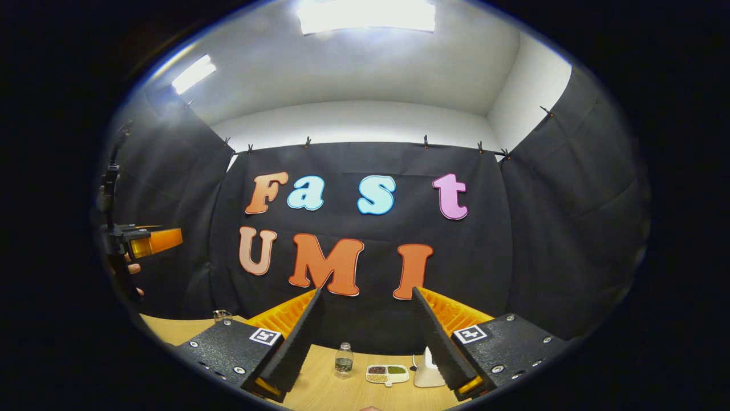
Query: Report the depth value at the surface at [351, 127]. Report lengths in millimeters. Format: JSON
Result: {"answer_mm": 1929}
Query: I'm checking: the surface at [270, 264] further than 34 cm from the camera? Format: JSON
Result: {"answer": true}
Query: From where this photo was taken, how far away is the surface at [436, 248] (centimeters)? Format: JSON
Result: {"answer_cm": 81.8}
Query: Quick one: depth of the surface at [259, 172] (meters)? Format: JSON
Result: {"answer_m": 1.053}
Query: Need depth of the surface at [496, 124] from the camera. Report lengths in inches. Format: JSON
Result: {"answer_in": 63.4}
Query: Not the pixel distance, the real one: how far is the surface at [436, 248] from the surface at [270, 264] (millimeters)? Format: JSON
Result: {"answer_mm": 854}
